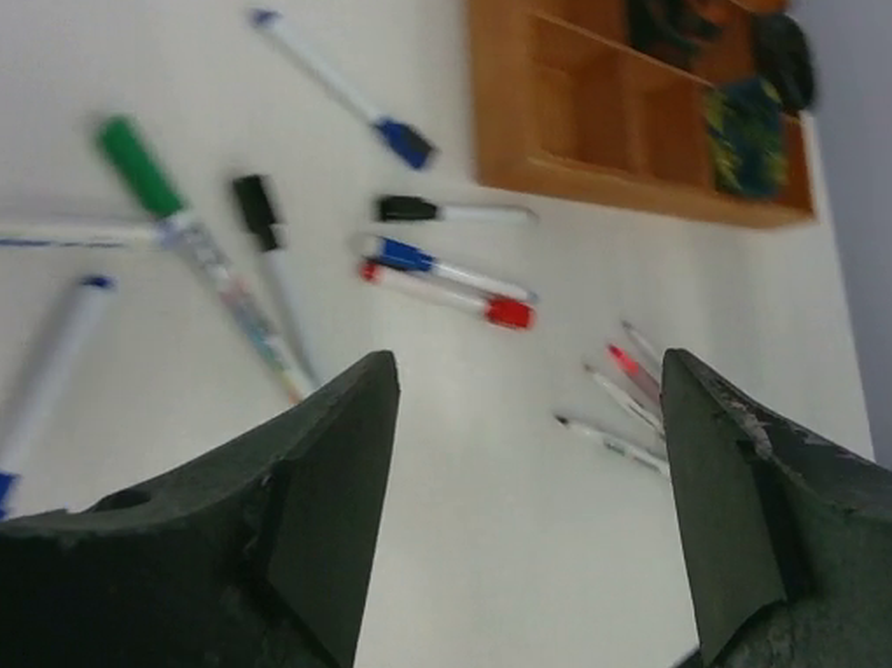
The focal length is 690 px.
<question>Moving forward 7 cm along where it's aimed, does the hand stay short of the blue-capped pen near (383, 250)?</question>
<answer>yep</answer>
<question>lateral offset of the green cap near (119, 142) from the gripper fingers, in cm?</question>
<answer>15.5 cm to the left</answer>
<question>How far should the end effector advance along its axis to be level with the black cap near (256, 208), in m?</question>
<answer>0.127 m</answer>
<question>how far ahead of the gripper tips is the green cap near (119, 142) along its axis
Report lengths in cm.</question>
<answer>12.4 cm</answer>
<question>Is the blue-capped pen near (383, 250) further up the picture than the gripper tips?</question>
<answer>yep</answer>
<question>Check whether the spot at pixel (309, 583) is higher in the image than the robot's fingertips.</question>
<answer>nope</answer>
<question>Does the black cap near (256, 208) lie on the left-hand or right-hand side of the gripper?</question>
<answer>left</answer>
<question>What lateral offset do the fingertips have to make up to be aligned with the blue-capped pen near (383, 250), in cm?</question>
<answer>7.0 cm to the left</answer>
